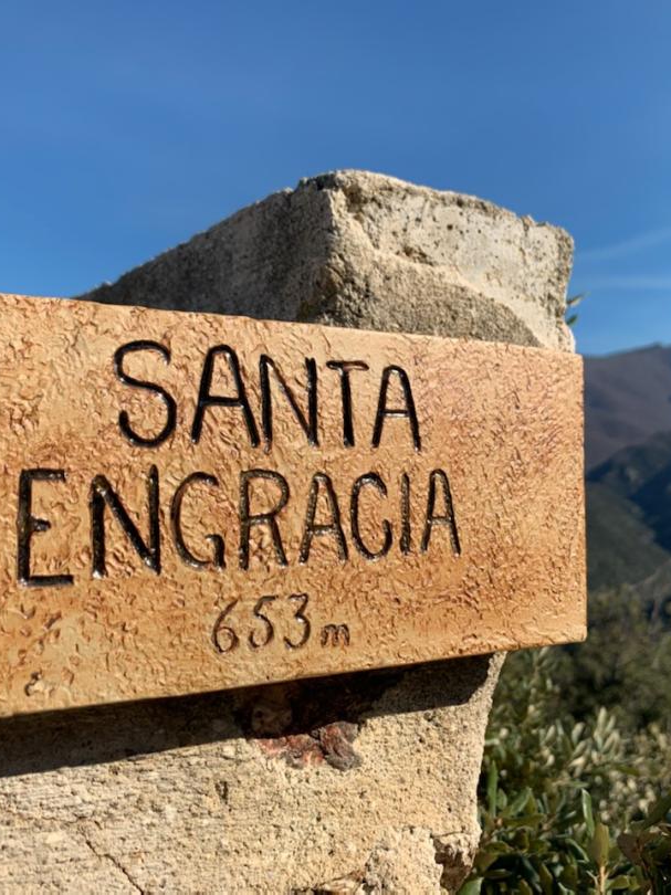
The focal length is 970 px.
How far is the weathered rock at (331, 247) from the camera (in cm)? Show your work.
Edges: (87, 296), (575, 345)
Real size: about 24.9 cm
Size in the image = sqrt((575 - 87)^2 + (345 - 296)^2) = 490 px
Depth = focal length * real size / size in the image = 970 * 24.9 / 490 = 49.3 cm
